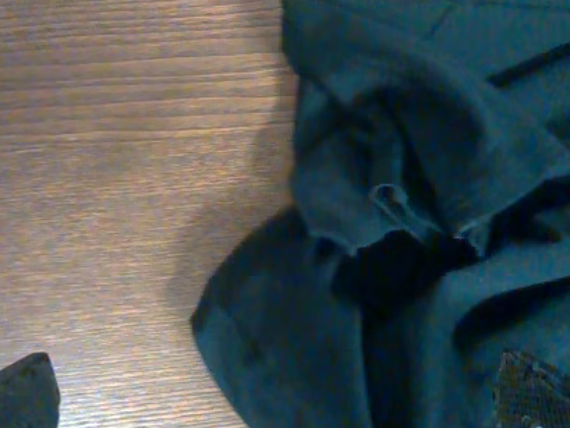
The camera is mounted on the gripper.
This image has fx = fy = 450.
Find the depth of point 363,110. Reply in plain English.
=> Point 363,110 appears at a camera distance of 18.3 centimetres.
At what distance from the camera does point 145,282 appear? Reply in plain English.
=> Point 145,282 sits 19.9 centimetres from the camera.
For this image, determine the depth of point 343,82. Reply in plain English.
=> The distance from the camera to point 343,82 is 18.3 centimetres.
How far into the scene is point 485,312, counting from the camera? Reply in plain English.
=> Point 485,312 sits 18.3 centimetres from the camera.
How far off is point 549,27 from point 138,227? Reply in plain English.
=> The estimated distance from point 549,27 to point 138,227 is 20.2 centimetres.
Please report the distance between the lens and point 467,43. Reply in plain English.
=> The camera sees point 467,43 at a depth of 19.7 centimetres.
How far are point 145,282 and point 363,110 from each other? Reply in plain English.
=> Measured point to point, point 145,282 and point 363,110 are 11.8 centimetres apart.
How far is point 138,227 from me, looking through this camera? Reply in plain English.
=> In camera coordinates, point 138,227 has a depth of 19.9 centimetres.
